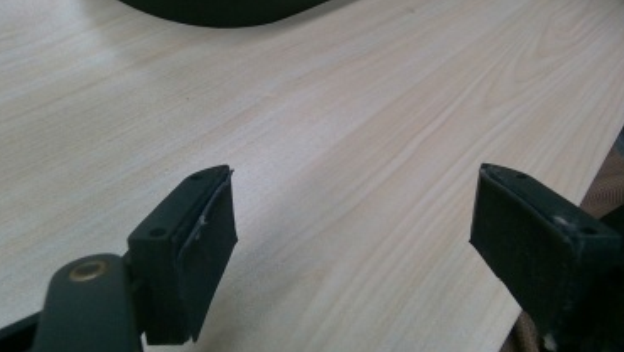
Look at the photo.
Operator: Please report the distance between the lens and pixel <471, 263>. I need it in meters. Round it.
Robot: 0.16 meters.
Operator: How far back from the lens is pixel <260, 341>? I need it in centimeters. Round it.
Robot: 13 centimeters.
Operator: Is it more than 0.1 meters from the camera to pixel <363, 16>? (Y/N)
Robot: Y.
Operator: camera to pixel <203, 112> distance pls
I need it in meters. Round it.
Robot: 0.16 meters.
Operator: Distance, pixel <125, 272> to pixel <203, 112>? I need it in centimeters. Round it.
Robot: 11 centimeters.
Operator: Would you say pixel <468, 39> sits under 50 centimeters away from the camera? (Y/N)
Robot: Y.
